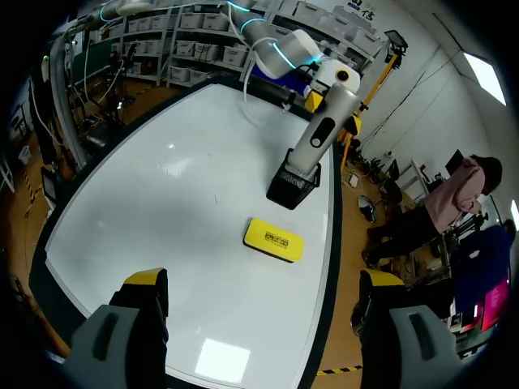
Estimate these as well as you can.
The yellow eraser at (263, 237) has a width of 5.4 centimetres.
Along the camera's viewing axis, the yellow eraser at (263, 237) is 30.0 centimetres out.
